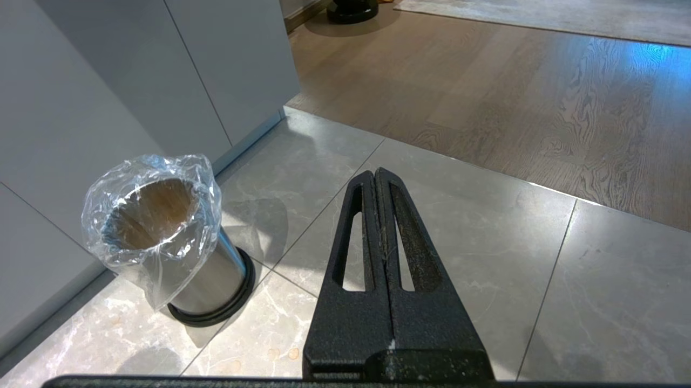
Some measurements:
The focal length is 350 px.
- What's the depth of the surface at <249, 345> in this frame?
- Approx. 77.3 cm.
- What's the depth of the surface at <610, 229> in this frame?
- Approx. 84.9 cm.
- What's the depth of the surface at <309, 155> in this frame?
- Approx. 116.2 cm.
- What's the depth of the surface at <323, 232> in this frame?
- Approx. 95.1 cm.
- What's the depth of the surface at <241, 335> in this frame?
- Approx. 79.0 cm.
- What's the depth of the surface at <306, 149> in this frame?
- Approx. 118.5 cm.
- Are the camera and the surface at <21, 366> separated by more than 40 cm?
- Yes.
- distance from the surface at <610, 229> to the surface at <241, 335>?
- Approx. 91.9 cm.
